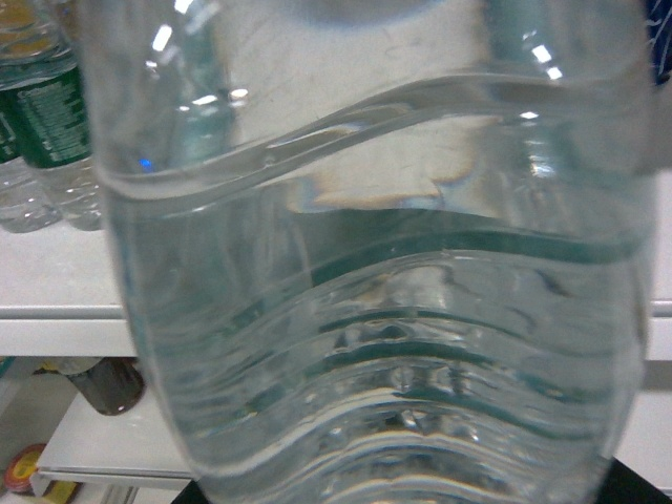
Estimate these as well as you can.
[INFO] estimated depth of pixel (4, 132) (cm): 30
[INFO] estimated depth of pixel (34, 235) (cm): 35
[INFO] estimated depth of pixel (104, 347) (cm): 28
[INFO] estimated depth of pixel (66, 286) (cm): 30
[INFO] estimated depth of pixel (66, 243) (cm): 34
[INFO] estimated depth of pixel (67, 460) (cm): 52
